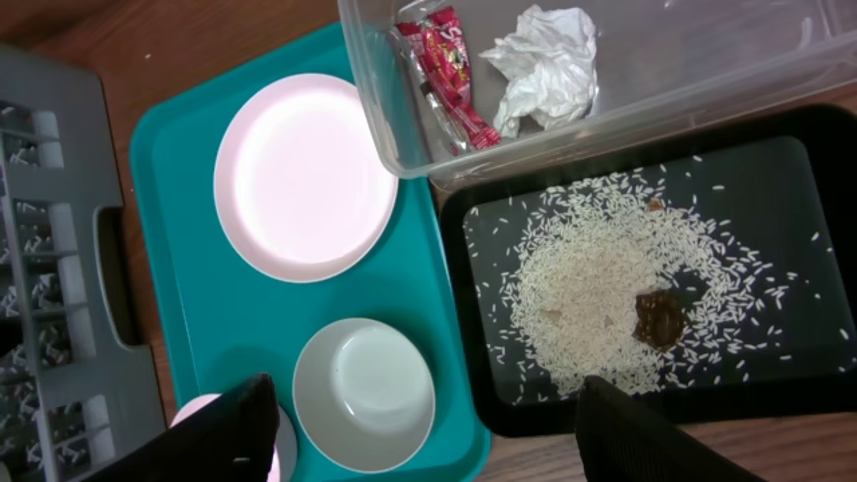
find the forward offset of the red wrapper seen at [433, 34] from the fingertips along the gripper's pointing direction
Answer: ~0.319 metres
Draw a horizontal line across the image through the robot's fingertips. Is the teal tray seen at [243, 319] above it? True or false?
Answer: true
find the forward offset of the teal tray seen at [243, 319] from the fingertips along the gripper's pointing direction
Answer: ~0.282 metres
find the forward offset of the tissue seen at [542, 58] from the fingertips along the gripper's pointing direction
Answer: ~0.254 metres
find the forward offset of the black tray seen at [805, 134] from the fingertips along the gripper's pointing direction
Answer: ~0.224 metres
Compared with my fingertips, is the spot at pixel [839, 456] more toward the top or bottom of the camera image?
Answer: bottom
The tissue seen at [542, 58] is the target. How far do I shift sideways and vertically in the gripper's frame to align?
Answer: right: 0.080 metres / up: 0.061 metres
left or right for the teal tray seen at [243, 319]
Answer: left
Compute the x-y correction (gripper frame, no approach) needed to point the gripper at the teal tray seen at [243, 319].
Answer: left: 0.180 metres / down: 0.177 metres
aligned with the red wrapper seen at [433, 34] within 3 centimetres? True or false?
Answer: false
